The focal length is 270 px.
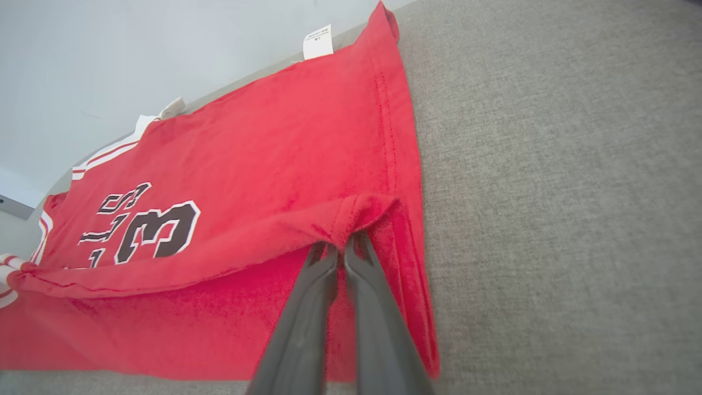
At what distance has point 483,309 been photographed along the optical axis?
0.309ft

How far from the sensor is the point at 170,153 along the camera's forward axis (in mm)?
250

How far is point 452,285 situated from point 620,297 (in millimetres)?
50

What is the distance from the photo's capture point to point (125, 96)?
52.6 centimetres

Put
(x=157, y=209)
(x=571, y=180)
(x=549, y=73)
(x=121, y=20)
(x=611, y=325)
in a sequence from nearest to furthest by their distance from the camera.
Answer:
(x=611, y=325) < (x=571, y=180) < (x=549, y=73) < (x=157, y=209) < (x=121, y=20)

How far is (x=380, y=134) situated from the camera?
15.2cm

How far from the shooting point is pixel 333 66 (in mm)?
215

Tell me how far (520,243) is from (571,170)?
3.7 centimetres

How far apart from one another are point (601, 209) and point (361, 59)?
0.568 feet

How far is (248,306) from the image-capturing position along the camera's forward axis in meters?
0.132

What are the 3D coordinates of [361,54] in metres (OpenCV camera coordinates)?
(0.007, -0.122, 0.197)

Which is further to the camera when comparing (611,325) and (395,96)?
(395,96)

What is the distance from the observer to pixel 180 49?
1.466 ft

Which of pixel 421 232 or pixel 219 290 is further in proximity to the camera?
pixel 219 290

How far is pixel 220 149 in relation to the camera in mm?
214

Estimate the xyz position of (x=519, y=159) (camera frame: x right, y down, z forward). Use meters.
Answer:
(0.072, -0.025, 0.114)

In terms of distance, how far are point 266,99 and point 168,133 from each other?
125 mm

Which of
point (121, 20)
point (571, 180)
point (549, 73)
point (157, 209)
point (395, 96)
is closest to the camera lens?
point (571, 180)

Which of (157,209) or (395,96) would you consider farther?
(157,209)

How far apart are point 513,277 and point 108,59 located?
0.694 metres

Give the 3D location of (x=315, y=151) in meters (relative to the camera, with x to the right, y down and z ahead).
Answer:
(-0.022, -0.042, 0.166)

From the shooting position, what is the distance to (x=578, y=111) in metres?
0.114
